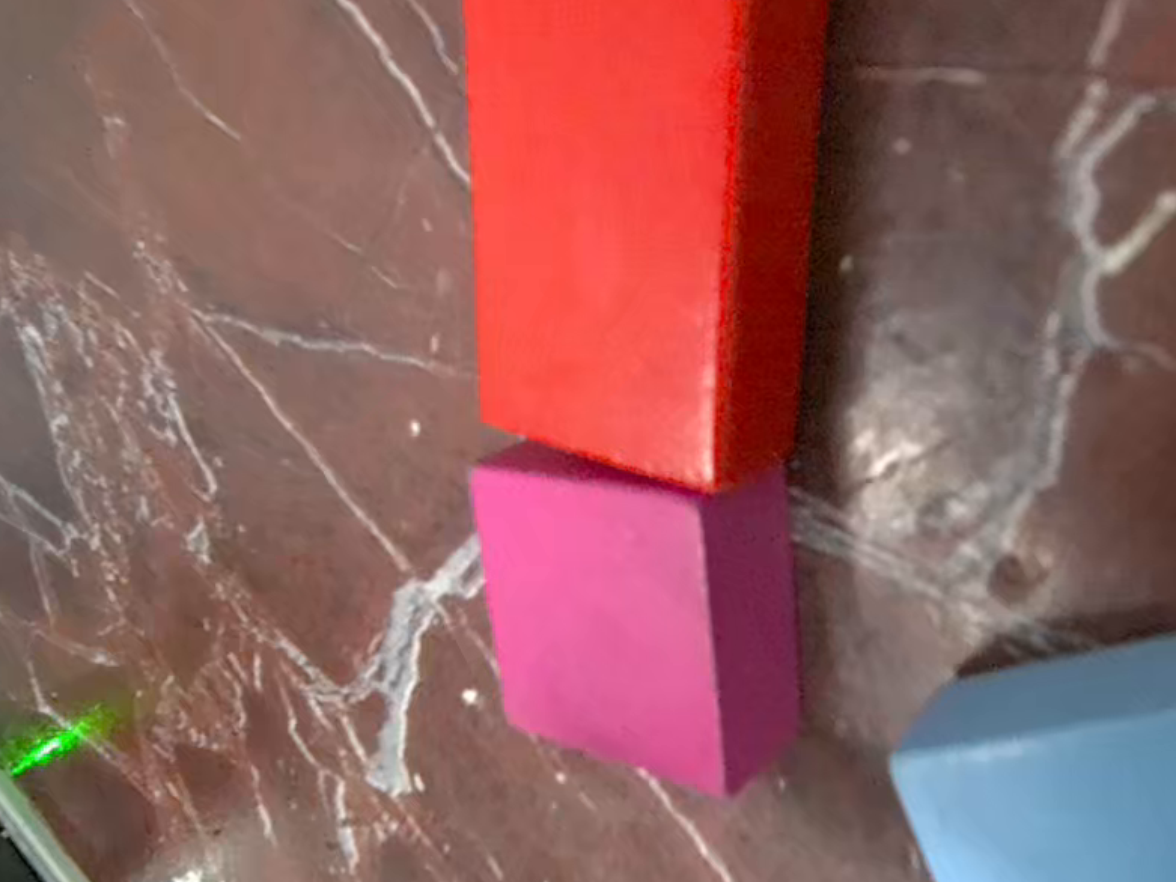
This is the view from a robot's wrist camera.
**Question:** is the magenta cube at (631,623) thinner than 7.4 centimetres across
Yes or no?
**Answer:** Yes.

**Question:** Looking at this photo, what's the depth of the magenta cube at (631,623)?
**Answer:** About 9.9 centimetres.

